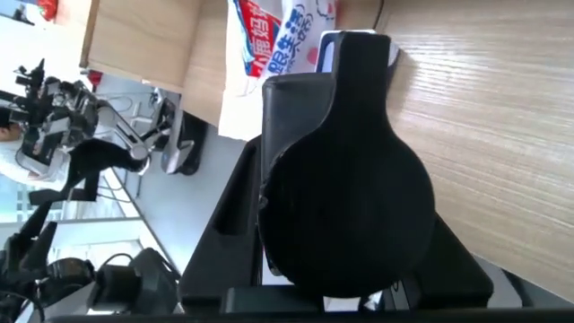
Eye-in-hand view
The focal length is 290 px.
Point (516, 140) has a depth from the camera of 30.0 centimetres.
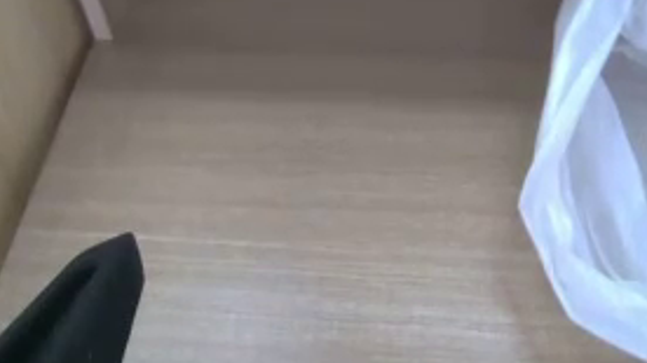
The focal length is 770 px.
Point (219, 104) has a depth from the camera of 60.3 centimetres.
